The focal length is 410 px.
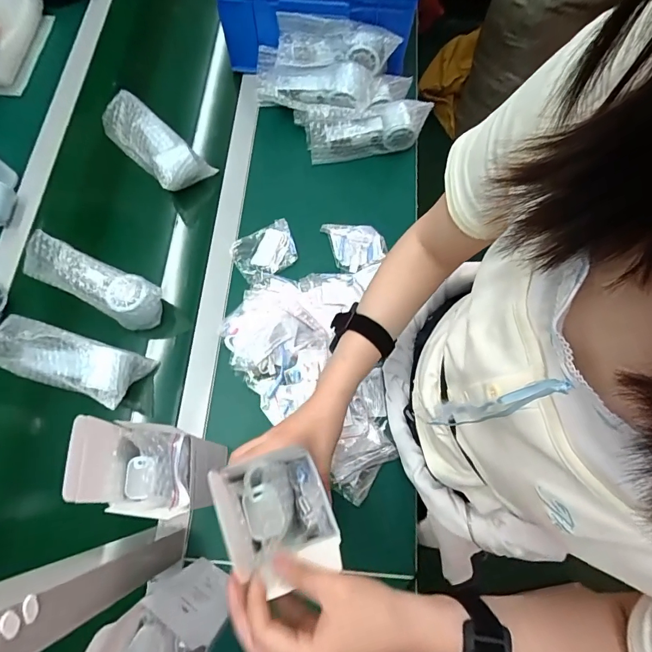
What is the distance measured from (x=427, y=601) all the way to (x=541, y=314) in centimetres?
21.1

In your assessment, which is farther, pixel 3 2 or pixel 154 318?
pixel 3 2

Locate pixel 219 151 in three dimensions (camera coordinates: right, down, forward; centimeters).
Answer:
(-26.2, -43.0, 100.1)

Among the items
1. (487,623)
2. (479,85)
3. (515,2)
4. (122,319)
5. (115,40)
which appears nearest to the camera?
(487,623)

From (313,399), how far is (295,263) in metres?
0.290

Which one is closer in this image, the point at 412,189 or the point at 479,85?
the point at 412,189

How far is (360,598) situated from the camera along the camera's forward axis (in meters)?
0.272

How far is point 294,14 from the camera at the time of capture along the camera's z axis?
2.138 ft

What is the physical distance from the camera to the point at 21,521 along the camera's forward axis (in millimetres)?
715

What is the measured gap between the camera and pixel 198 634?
14.07 inches

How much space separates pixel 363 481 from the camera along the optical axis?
0.532m

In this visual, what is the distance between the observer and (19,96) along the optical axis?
790 mm

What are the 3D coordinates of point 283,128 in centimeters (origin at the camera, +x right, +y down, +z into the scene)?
(-8.1, -37.4, 76.7)

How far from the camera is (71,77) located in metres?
0.802

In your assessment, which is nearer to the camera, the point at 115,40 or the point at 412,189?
the point at 412,189

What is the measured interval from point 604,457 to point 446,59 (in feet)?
6.167

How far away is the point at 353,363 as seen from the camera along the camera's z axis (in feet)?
1.421

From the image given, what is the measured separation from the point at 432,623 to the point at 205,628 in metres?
0.219

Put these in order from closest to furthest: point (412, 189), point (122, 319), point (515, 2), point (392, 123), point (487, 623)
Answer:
point (487, 623) → point (122, 319) → point (392, 123) → point (412, 189) → point (515, 2)

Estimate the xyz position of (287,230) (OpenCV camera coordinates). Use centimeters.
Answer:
(-6.4, -15.7, 66.9)

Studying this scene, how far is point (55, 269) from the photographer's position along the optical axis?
1.879 feet

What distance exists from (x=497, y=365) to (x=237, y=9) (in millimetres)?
727

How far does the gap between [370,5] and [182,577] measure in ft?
2.750
